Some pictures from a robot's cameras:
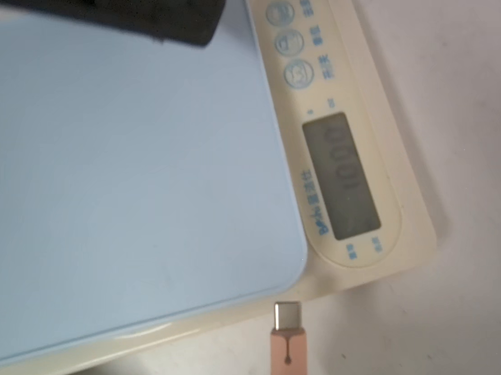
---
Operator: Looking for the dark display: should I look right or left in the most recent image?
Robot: right
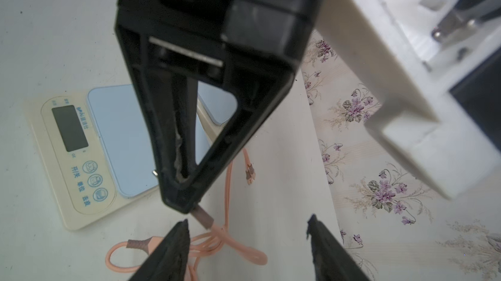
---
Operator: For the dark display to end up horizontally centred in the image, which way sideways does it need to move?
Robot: right
